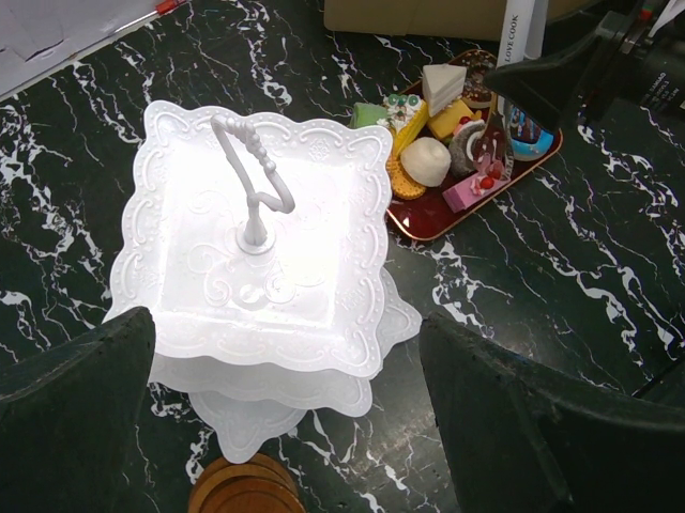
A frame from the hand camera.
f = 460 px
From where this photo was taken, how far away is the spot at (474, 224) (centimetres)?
Estimated at 56.1 centimetres.

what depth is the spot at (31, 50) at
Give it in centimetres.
53.3 centimetres or so.

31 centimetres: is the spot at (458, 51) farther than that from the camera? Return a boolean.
true

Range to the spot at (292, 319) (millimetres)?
About 249 millimetres.

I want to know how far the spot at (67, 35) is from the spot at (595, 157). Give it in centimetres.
approx 67.6 centimetres

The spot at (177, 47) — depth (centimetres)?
Its depth is about 57.3 centimetres.

